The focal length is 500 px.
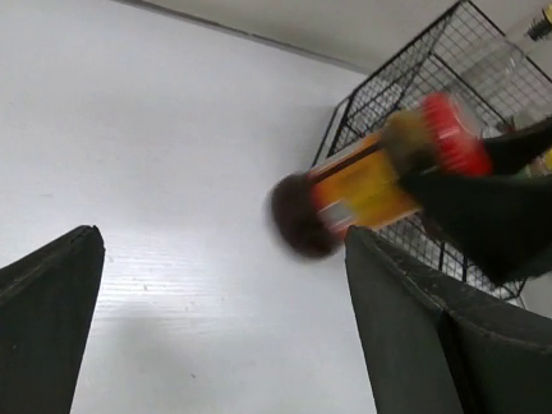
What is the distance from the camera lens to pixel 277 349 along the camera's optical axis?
513mm

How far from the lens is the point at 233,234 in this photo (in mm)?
542

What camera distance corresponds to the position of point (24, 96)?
1.532 ft

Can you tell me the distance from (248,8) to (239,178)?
0.889ft

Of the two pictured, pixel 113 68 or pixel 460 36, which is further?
pixel 460 36

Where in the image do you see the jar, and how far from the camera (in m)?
(373, 178), 0.304 m

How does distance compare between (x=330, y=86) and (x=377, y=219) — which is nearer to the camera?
(x=377, y=219)

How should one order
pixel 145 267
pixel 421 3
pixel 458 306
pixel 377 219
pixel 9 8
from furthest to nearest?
pixel 421 3 → pixel 9 8 → pixel 145 267 → pixel 377 219 → pixel 458 306

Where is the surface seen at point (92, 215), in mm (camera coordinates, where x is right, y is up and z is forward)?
(-171, -8, 457)

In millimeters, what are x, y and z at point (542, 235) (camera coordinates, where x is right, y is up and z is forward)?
(142, -15, 276)

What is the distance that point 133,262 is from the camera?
0.461m

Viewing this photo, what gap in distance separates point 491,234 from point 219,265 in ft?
0.967

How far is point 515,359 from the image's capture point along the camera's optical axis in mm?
64

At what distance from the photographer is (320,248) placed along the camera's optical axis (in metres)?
0.348

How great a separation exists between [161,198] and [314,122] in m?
0.291

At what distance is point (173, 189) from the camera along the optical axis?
522mm

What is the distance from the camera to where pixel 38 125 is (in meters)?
0.463

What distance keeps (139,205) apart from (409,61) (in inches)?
15.57
